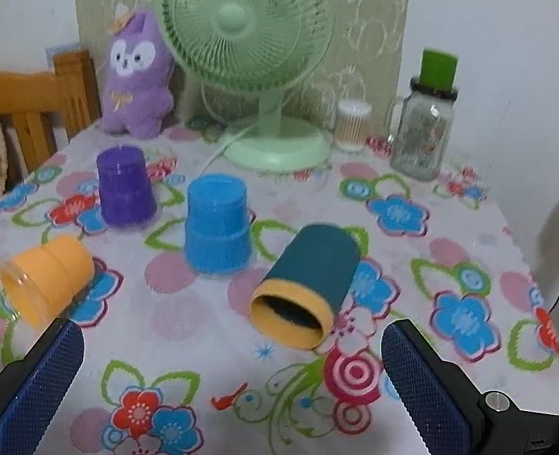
Input: Can the camera see the purple plush toy right now? True or false?
Output: true
Input: Locate a blue cup and estimate the distance from the camera (inches).
Output: column 217, row 224, 12.2 in
Input: Where in the image do you see an orange cup, and how far from the camera (in inches)?
Output: column 49, row 279, 9.7 in
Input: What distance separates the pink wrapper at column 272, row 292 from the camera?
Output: I don't see a pink wrapper.
